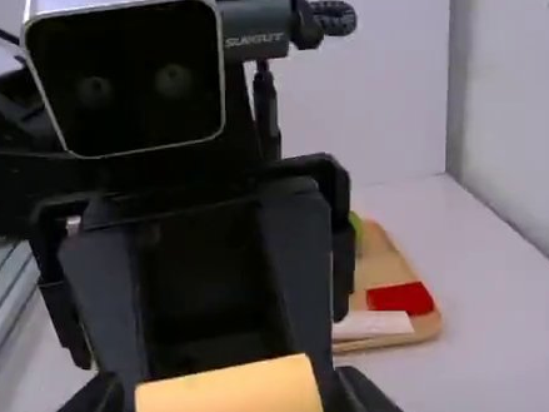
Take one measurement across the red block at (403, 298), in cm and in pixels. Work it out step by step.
True size ≈ 6.9 cm
Opposite edges: (367, 298), (432, 298)
Size in pixels = 432 − 367 = 65 px
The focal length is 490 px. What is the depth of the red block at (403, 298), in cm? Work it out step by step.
Distance = focal length × true size ÷ size in pixels = 490 × 6.9 ÷ 65 = 52.0 cm
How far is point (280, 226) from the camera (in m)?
0.132
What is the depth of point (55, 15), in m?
0.096
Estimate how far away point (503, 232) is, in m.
0.666
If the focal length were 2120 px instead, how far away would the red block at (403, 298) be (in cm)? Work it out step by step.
Distance = focal length × true size ÷ size in pixels = 2120 × 6.9 ÷ 65 = 225.0 cm
